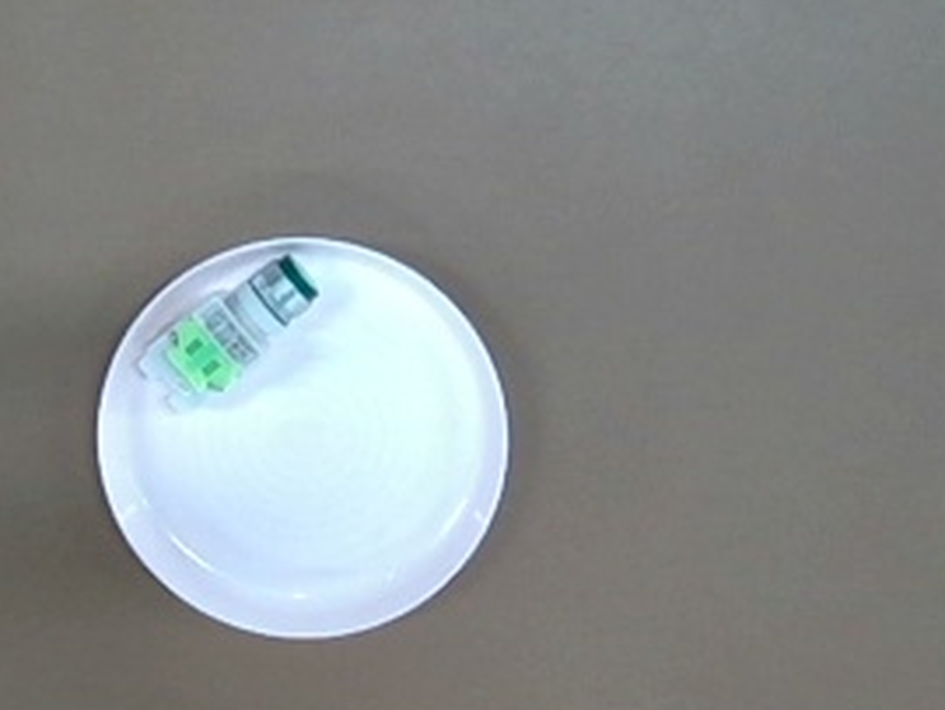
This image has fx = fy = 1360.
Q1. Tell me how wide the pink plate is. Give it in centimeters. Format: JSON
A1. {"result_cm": 18.6}

